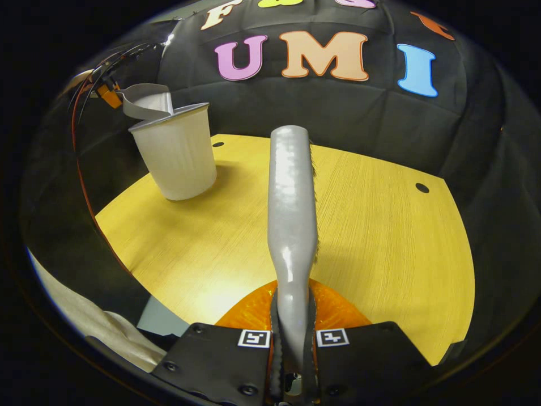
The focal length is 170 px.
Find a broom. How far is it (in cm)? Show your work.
Location: (292, 208)
Edge pixels: (268, 246), (316, 246)
Size in the image = 316 - 268 = 48 px
True size ≈ 3.1 cm
Distance from the camera = focal length * true size / size in the image = 170 * 3.1 / 48 = 11.0 cm
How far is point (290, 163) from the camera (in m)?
0.122
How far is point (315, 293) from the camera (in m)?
0.112
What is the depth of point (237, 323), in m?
0.074
